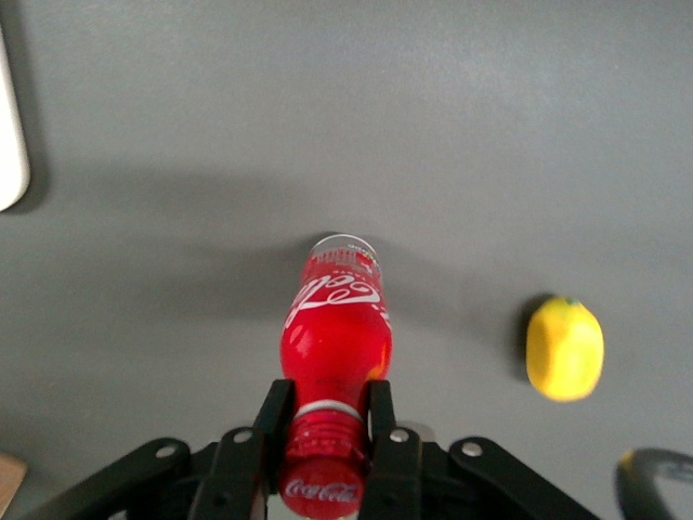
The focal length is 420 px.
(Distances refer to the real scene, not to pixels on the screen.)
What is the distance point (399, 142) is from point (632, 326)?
0.245 m

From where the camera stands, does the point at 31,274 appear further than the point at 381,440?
Yes

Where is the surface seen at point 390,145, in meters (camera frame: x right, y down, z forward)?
(0.026, -0.078, 0.282)

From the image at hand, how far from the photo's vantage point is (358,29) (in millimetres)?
258

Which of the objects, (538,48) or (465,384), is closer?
(538,48)

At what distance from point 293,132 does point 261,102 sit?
28 millimetres

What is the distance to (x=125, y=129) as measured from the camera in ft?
0.901

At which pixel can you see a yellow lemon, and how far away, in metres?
(564, 350), 0.290 metres

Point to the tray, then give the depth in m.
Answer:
(10,131), 0.270 m

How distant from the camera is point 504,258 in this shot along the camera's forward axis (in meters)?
0.313

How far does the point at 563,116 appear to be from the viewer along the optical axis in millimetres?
279

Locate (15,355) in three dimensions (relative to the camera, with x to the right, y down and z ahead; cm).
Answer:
(-27.1, 7.7, 33.3)

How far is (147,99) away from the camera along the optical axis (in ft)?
0.881

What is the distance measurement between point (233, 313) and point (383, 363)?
0.191 m

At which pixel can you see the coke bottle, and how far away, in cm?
[336, 336], 15.8 cm

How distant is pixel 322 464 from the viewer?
0.108 m

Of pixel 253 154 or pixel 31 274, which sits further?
pixel 31 274

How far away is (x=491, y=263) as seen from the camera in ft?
1.030

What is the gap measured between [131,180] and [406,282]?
20.9 cm

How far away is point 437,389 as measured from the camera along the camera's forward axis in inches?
13.90
